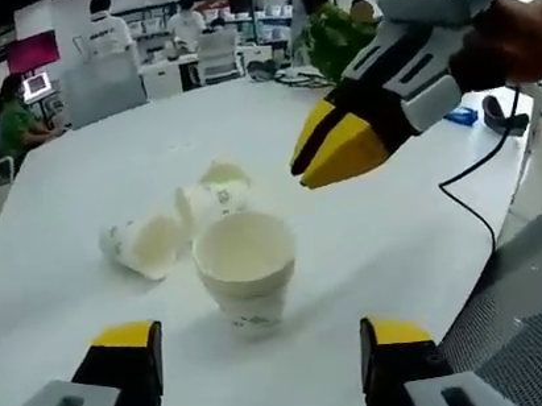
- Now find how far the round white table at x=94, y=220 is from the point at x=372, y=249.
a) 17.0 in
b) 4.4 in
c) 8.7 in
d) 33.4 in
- a
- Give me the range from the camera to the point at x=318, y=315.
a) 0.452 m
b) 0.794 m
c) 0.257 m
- c
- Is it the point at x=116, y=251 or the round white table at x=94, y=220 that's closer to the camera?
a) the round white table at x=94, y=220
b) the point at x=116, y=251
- b
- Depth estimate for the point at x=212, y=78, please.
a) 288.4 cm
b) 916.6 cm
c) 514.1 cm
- a
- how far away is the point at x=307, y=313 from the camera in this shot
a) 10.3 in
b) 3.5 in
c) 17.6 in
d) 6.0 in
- a
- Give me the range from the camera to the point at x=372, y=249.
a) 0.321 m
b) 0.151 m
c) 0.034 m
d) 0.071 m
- a
